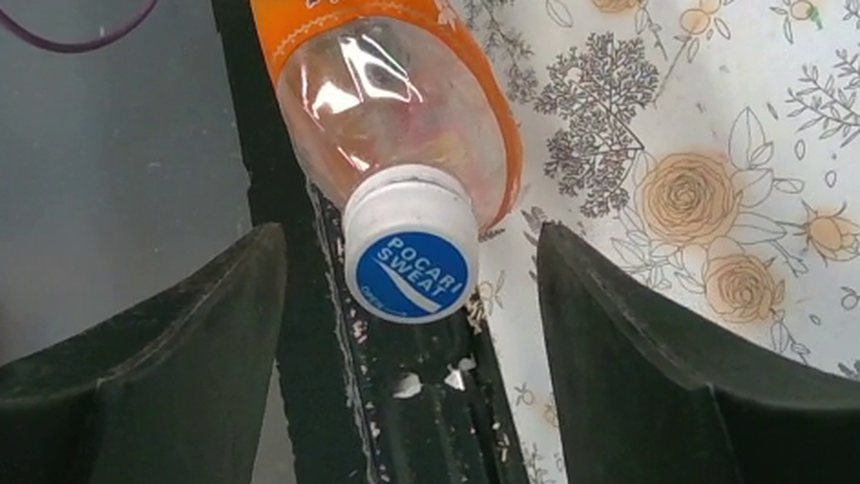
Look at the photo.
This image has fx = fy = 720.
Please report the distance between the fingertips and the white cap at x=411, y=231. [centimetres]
0.7 centimetres
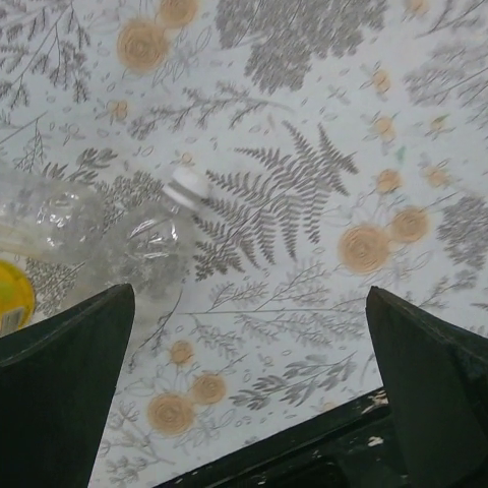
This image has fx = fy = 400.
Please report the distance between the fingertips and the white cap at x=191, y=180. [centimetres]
14.9 centimetres
